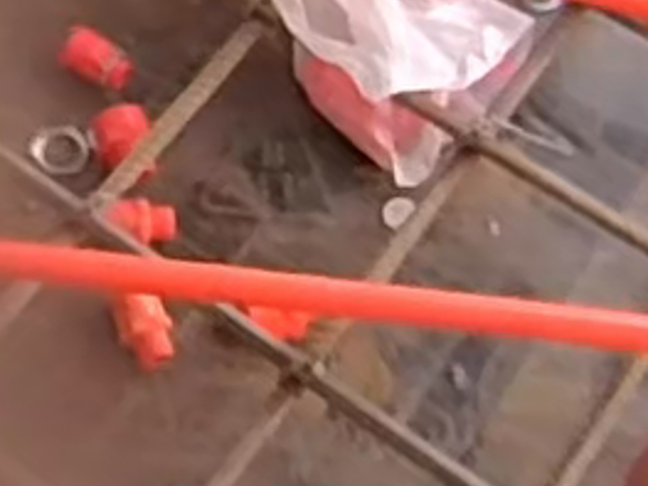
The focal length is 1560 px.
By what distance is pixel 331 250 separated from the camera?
951 millimetres

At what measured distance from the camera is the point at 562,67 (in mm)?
1068

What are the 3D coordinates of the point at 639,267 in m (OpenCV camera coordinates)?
(0.184, 0.013, 0.947)

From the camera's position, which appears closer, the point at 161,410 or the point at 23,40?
the point at 161,410

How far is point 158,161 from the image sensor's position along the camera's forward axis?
0.94m

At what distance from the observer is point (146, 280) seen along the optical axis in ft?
2.80

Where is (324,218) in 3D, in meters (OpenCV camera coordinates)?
(0.000, -0.015, 0.955)

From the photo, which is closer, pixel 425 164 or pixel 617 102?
pixel 425 164

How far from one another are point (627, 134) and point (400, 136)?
19.4 centimetres

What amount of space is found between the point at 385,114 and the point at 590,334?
19.3 centimetres

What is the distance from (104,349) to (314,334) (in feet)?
0.39

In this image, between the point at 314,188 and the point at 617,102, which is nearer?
the point at 314,188

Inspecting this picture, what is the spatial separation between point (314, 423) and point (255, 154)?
170 mm

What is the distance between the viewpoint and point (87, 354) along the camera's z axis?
884 millimetres

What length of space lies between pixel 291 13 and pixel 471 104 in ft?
0.40

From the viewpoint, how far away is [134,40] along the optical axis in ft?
3.30

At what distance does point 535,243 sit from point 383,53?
0.17 m

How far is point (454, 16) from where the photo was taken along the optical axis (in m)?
0.91

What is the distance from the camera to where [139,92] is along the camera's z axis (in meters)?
0.99

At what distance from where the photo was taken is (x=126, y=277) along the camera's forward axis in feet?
2.79

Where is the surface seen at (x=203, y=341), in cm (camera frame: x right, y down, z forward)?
(-7.1, 5.8, 92.2)
